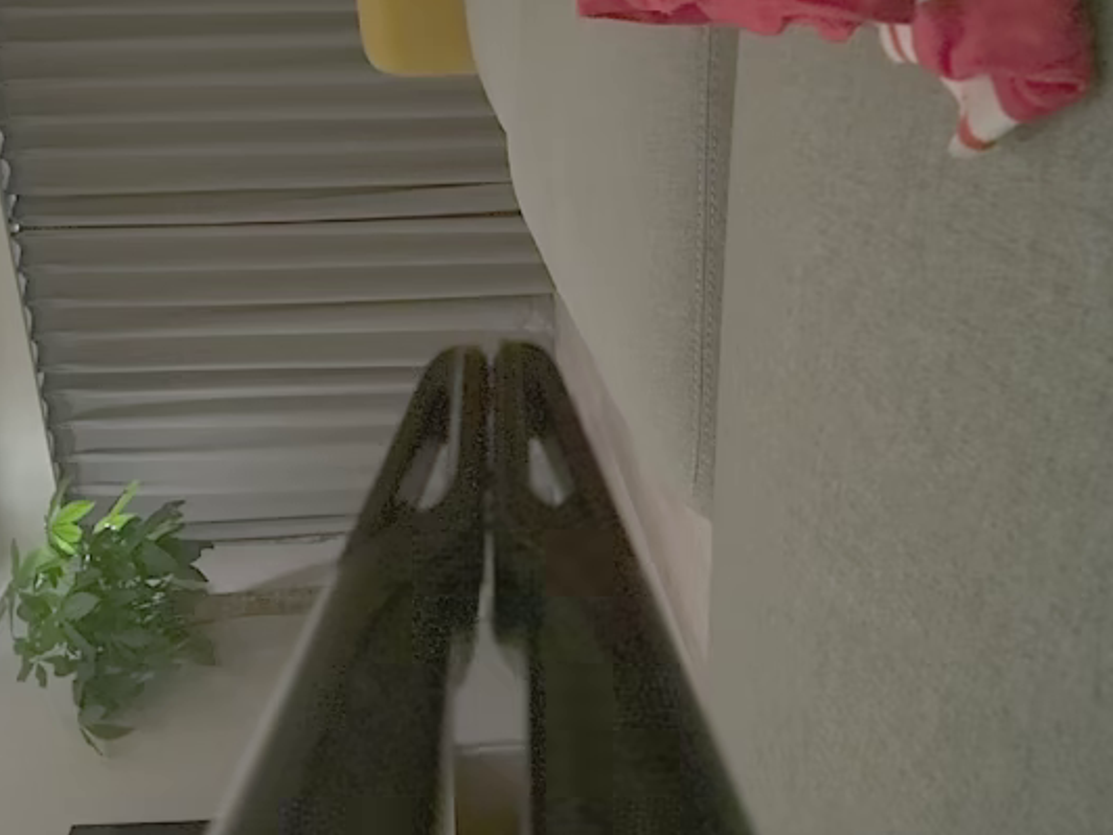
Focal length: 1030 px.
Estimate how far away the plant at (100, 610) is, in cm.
337.5
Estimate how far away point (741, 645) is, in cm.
37.6
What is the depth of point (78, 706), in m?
3.357
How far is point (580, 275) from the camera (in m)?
0.874
